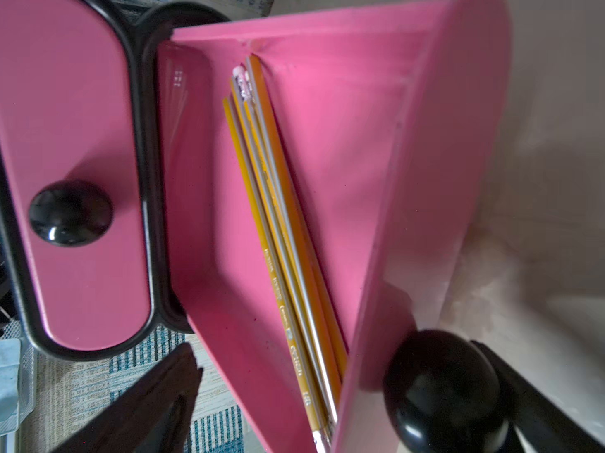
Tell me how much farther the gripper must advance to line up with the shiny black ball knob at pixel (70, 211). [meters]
About 0.051 meters.
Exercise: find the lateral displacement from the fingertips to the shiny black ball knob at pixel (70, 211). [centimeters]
Left: 12.2 centimeters.
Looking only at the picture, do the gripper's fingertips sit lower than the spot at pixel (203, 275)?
Yes.
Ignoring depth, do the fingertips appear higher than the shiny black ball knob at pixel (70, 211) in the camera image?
No.
